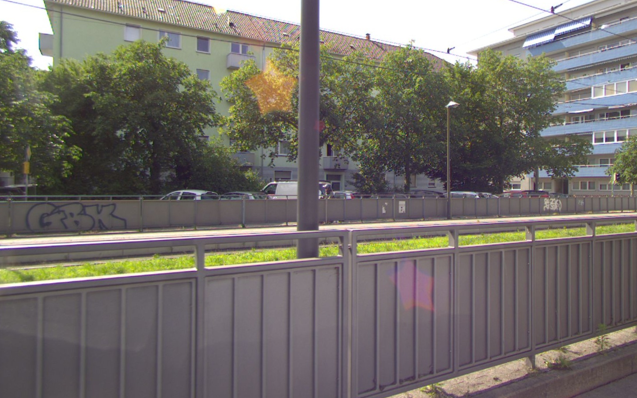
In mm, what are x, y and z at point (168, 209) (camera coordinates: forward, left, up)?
(12829, 4225, -279)

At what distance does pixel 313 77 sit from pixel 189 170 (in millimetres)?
25472

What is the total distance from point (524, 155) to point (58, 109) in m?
29.2

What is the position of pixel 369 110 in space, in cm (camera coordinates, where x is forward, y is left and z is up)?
(2794, -338, 552)

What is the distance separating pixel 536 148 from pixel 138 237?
1136 inches

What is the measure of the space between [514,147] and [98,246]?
34.9m

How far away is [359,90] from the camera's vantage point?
27073 mm

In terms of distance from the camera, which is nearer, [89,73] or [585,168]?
[89,73]

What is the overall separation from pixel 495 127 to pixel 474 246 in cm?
2550

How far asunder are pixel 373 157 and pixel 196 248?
72.1ft

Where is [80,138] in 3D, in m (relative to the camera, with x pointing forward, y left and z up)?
(22.86, 11.82, 2.96)

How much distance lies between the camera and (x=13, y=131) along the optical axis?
1766cm

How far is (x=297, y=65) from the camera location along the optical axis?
7.22 ft

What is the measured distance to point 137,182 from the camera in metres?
24.1

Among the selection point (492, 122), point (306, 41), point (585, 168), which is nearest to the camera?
point (306, 41)

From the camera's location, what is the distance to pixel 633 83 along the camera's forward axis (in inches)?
1828

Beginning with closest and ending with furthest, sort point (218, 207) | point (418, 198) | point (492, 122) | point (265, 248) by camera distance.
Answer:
point (265, 248)
point (218, 207)
point (418, 198)
point (492, 122)

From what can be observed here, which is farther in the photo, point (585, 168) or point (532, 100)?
point (585, 168)

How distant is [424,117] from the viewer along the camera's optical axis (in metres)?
28.6

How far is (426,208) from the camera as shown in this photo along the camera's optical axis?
669 inches

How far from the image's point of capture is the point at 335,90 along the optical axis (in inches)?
1010

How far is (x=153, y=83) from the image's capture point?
75.1 ft

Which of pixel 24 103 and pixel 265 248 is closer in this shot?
pixel 265 248
